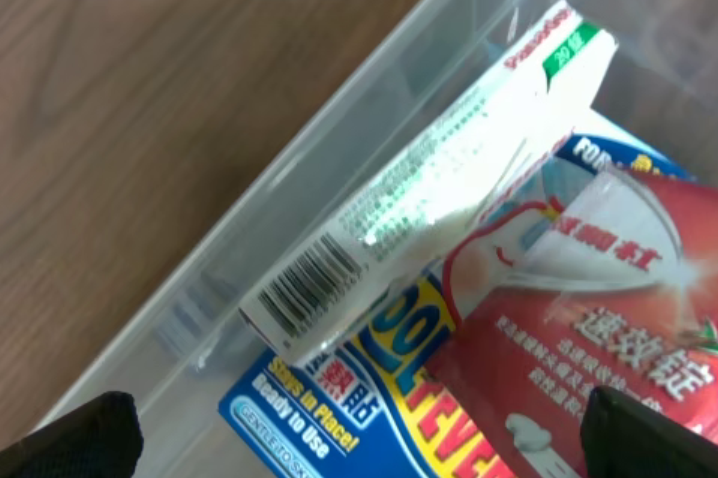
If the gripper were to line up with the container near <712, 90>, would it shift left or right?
Right, that's it.
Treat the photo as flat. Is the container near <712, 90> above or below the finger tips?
In the photo, the container near <712, 90> is above the finger tips.
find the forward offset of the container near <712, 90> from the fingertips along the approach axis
The container near <712, 90> is 137 millimeters ahead.
